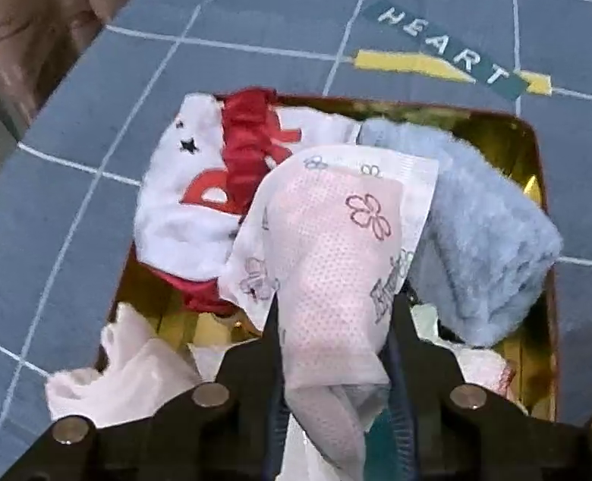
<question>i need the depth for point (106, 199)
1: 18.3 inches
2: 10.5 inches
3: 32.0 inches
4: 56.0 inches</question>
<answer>2</answer>
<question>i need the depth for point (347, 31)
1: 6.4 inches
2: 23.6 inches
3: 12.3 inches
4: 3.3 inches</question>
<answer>3</answer>
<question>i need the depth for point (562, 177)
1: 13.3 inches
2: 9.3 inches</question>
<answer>2</answer>
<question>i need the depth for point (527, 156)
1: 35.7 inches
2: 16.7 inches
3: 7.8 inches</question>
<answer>3</answer>
